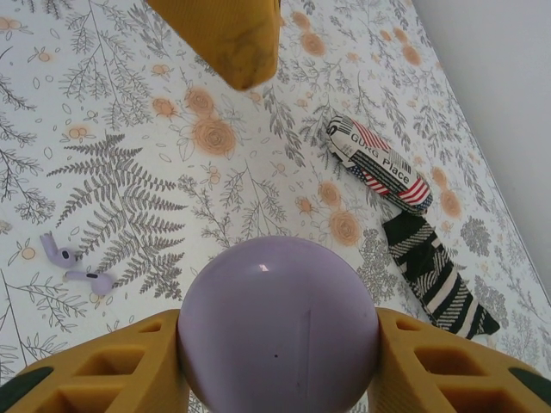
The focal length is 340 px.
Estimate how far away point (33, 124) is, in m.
0.28
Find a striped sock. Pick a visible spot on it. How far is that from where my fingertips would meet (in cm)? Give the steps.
Where the fingertips would meet: pixel (278, 329), depth ≈ 9.4 cm
Striped sock: pixel (416, 249), depth ≈ 40.8 cm
Forward = object depth - fingertip depth = 40.8 - 9.4 = 31.4 cm
Right of the fingertips ≈ 16.8 cm
Down from the fingertips ≈ 1.8 cm
Total distance = sqrt(forward^2 + right^2 + down^2) = sqrt(31.4^2 + 16.8^2 + 1.8^2) = 35.7 cm
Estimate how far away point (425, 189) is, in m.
0.41
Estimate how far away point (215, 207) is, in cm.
32.3
